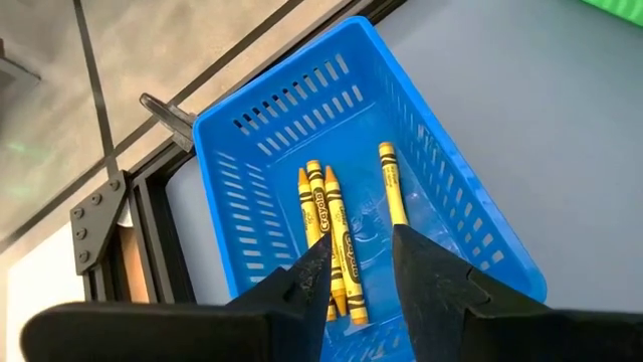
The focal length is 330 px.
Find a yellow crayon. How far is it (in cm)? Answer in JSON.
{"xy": [334, 194], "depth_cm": 19.4}
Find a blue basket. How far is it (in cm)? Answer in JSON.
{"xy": [334, 104], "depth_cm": 20.7}
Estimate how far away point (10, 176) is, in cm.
194.8
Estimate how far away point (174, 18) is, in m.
1.778
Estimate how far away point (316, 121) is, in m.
0.213
